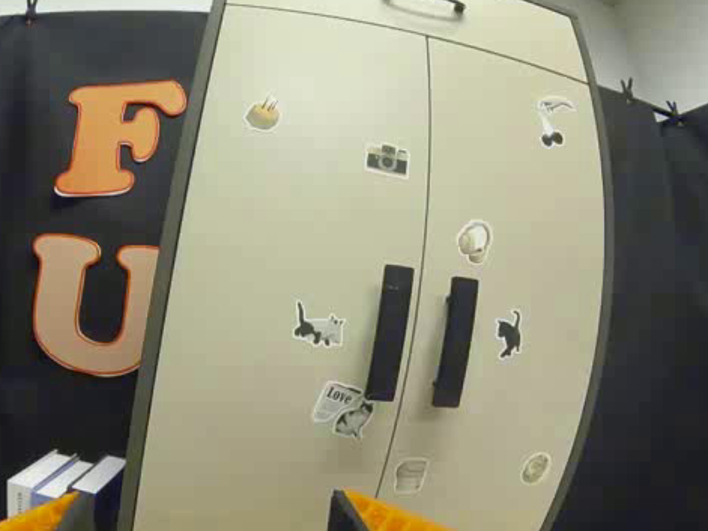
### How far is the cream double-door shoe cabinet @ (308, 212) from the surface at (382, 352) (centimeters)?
~17.1 centimeters.

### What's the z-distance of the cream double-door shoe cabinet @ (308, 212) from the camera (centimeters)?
~47.8 centimeters.

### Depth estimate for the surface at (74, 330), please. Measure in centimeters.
~85.8 centimeters.

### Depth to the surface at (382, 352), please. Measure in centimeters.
~44.2 centimeters.

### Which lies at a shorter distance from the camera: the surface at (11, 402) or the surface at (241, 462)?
The surface at (241, 462).

